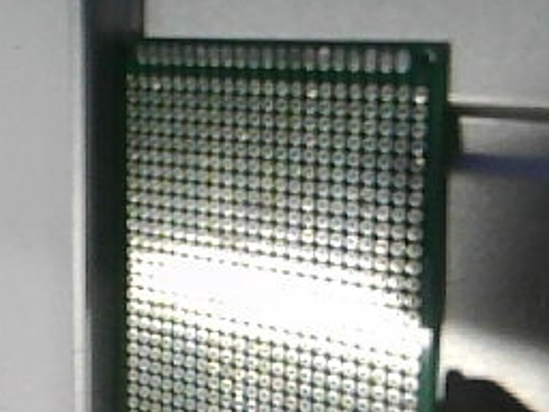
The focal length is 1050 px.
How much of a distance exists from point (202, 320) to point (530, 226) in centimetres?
5.8

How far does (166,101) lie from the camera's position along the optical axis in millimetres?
176

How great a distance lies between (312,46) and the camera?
0.526ft

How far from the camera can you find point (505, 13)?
14.5cm

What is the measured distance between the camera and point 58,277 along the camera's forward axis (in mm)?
202

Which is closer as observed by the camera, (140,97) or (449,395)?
(449,395)

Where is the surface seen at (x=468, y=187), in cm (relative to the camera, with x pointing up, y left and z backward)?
(0.3, -2.7, -15.2)

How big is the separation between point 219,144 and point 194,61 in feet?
0.047

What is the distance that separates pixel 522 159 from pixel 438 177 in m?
0.012

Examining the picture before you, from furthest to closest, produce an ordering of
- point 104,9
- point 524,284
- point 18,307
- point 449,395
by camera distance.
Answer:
point 18,307 > point 104,9 > point 524,284 > point 449,395

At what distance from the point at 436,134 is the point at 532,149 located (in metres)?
0.013

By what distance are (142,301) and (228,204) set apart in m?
0.026

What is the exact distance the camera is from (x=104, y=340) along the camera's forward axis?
18.8cm

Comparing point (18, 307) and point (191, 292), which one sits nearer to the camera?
point (191, 292)

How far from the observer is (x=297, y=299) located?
168 mm

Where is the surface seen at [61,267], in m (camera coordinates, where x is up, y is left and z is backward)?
(-0.012, 0.041, -0.201)

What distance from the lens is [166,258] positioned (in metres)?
0.181

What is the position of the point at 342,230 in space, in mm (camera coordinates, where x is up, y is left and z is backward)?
(-4, -10, -162)

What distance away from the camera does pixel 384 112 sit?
0.511ft

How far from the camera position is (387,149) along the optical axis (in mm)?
156

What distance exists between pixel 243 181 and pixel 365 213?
0.86 inches

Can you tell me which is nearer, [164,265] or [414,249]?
[414,249]

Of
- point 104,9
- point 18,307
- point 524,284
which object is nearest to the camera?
point 524,284
